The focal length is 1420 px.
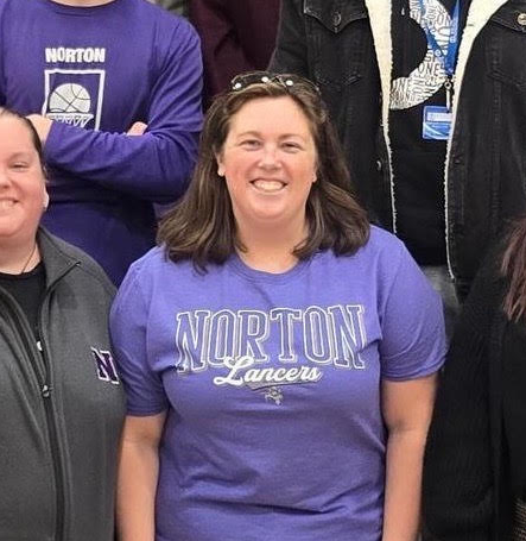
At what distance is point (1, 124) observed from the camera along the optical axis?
5.59 ft

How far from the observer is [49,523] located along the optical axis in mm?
1672

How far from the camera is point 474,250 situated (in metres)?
1.93

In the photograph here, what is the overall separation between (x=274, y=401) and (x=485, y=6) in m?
0.61

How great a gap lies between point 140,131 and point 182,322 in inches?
14.1

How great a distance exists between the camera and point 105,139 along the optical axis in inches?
76.7

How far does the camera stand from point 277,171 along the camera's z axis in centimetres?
177

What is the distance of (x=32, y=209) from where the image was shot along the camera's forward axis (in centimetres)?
170

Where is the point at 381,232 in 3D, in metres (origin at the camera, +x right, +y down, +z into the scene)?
(0.16, -0.05, 1.86)

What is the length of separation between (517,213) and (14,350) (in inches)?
27.4

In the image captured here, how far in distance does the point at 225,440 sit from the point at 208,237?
26 centimetres

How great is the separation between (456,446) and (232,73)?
0.82 m

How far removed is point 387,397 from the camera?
6.03 ft

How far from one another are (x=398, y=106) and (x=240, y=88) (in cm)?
24

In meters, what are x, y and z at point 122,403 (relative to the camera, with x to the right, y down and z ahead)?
(-0.17, 0.16, 1.77)

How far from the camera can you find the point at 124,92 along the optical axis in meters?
2.04

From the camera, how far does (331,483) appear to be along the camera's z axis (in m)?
1.81

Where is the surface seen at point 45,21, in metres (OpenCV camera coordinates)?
(-0.31, -0.36, 2.04)
